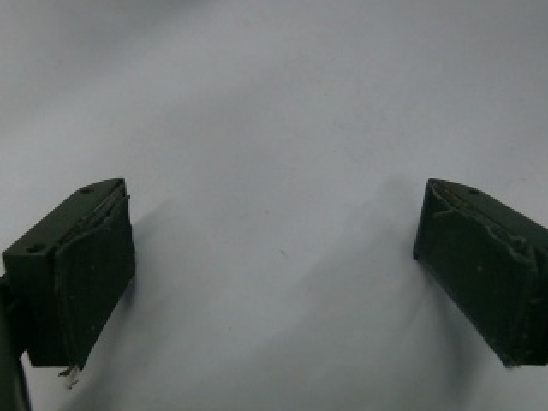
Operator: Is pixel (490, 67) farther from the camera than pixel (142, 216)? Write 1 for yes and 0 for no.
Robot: 1
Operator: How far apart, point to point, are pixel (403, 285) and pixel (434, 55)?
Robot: About 9.1 cm apart.
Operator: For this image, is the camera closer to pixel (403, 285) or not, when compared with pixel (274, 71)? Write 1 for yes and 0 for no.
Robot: 1
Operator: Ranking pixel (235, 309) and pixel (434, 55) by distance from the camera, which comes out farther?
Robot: Pixel (434, 55) sits farther back.
